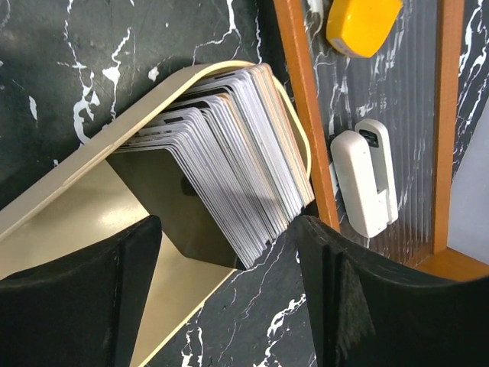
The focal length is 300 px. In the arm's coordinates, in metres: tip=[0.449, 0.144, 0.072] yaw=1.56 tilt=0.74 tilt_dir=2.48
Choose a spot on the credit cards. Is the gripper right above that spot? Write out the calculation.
Credit cards: pixel (230, 164)
Going straight down, the gripper lands at: (228, 220)
Offset right in the picture ≈ 0.000 m
Offset up in the picture ≈ 0.029 m
Picture right, in the arm's axes = (cos(yaw), sin(yaw)) = (cos(1.56), sin(1.56)) = (0.011, 1.000)
Picture up, in the arm's axes = (-sin(yaw), cos(yaw)) = (-1.000, 0.011)
Move = offset right × picture right + offset up × picture up = 0.000 × (0.011, 1.000) + 0.029 × (-1.000, 0.011) = (-0.029, 0.000) m
Target = tip + move = (0.449, 0.144) + (-0.029, 0.000) = (0.420, 0.144) m
Length of the move = √((-0.029)² + 0.000²) = 0.029 m
Lined up (within 0.02 m)? 0.029 ≥ 0.02, so no
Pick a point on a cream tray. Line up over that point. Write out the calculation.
Cream tray: pixel (69, 222)
Going straight down, the gripper lands at: (228, 220)
Offset right in the picture ≈ -0.070 m
Offset up in the picture ≈ -0.007 m
Picture right, in the arm's axes = (cos(yaw), sin(yaw)) = (cos(1.56), sin(1.56)) = (0.011, 1.000)
Picture up, in the arm's axes = (-sin(yaw), cos(yaw)) = (-1.000, 0.011)
Move = offset right × picture right + offset up × picture up = -0.070 × (0.011, 1.000) + (-0.007) × (-1.000, 0.011) = (0.006, -0.070) m
Target = tip + move = (0.449, 0.144) + (0.006, -0.070) = (0.455, 0.074) m
Length of the move = √(0.006² + (-0.070)²) = 0.070 m
Lined up before moving (within 0.02 m)? 0.070 ≥ 0.02, so no
